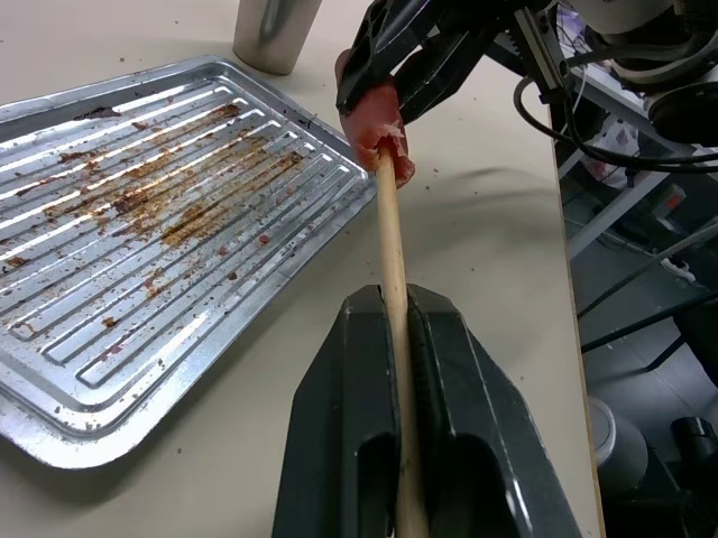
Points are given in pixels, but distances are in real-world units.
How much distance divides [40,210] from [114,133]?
0.06 m

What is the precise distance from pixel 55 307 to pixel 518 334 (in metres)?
0.22

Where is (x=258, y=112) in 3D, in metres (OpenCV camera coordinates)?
(-0.058, -0.100, 0.276)

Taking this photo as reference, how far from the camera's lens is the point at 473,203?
329 millimetres

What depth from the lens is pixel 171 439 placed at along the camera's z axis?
14.0cm

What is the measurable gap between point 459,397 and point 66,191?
0.19 m

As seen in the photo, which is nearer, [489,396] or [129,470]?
[489,396]

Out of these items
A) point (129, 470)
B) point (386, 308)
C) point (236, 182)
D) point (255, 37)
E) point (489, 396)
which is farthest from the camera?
point (255, 37)

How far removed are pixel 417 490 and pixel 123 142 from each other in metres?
0.21

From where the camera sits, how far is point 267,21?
0.30m

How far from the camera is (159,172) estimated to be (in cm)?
21.2

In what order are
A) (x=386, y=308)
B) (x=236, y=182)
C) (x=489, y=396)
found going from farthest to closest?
(x=236, y=182) > (x=386, y=308) > (x=489, y=396)

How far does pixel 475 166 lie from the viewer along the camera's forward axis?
368 millimetres

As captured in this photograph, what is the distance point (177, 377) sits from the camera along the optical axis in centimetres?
14.2

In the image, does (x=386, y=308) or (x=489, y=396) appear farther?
(x=386, y=308)

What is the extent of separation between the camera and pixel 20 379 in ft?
0.42

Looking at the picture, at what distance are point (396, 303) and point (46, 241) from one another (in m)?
0.15

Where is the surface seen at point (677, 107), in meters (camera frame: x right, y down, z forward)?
(0.213, -0.109, 0.282)

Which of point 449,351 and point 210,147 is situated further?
point 210,147

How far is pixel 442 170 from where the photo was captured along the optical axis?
34.0 cm

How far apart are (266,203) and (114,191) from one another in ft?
0.23

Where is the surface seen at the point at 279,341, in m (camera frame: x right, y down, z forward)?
(-0.029, 0.028, 0.180)

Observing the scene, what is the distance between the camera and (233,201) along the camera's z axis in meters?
0.22
